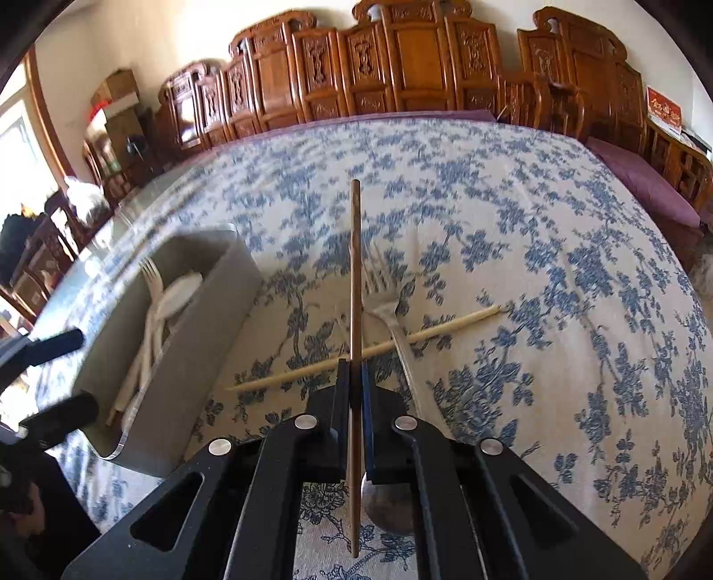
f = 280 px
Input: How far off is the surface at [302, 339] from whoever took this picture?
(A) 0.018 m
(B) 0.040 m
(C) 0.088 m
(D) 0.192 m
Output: (D)
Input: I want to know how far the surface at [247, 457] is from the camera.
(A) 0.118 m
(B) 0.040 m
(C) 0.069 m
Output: (C)
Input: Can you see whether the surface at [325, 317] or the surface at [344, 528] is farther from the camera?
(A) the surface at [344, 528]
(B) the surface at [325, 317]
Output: (B)
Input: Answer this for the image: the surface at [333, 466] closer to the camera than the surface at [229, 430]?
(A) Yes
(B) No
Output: (A)
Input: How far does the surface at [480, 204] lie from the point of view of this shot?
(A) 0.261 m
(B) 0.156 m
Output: (A)
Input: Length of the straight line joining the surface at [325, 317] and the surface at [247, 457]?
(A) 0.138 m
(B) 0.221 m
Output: (A)
